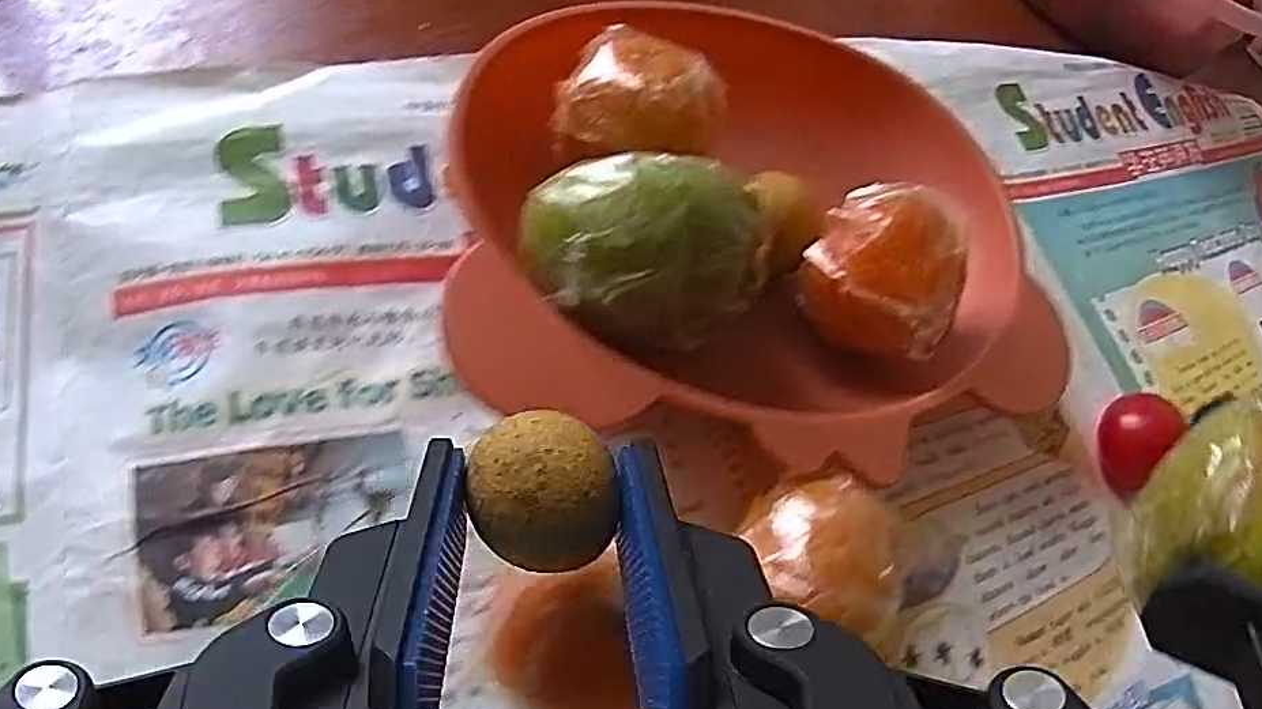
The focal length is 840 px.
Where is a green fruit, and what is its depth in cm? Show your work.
Position in the image: (645, 251)
Endpoints: (519, 244), (761, 255)
Apparent span = √((761 - 519)² + (255 - 244)²) = 242 px
Physical span ≈ 4.9 cm
Distance = focal length × physical span / apparent span = 840 × 4.9 / 242 = 17.0 cm
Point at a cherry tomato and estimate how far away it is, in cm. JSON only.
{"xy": [1137, 429], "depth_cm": 18.2}
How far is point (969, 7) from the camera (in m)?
0.331
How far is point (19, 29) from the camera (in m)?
0.229
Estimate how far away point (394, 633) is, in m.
0.079
